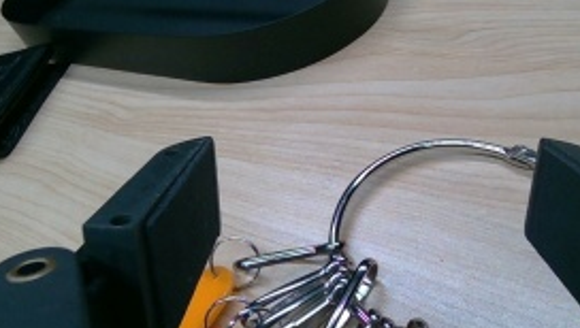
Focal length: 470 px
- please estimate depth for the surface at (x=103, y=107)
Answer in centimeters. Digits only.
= 26.8
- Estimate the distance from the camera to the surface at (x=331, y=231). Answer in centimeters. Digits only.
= 15.8
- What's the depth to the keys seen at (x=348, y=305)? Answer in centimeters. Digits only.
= 13.7
